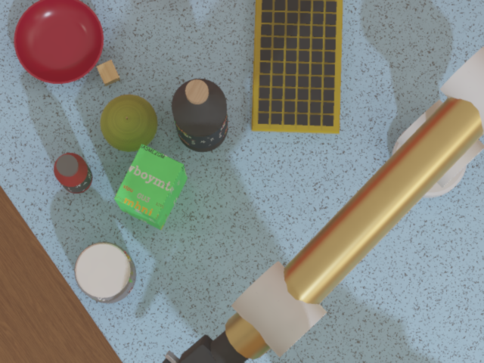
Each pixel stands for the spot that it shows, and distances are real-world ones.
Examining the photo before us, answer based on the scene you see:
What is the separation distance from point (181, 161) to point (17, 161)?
241 millimetres

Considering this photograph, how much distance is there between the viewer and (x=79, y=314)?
11.369 feet

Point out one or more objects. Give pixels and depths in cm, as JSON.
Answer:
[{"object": "bowl", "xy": [58, 40], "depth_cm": 258.7}, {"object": "box", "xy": [151, 187], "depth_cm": 240.5}]

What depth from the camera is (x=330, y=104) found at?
8.404 ft

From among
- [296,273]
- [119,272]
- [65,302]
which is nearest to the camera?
[296,273]

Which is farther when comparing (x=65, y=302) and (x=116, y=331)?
(x=65, y=302)

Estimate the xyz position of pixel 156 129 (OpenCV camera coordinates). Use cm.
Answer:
(-12.5, -7.5, 252.9)

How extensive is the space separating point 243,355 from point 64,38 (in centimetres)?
62.4

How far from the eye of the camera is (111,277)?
8.020 feet

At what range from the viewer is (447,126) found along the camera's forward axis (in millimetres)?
2165

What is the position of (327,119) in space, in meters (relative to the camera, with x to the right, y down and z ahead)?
(0.126, -0.091, 2.559)

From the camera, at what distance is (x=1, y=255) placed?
3480mm

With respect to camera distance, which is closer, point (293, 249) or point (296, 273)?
point (296, 273)

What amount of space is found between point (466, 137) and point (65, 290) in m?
1.473

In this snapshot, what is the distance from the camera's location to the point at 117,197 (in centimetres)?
240.3

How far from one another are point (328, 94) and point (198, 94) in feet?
1.122

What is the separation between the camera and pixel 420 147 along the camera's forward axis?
85.49 inches

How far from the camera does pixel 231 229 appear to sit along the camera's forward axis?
2556 mm
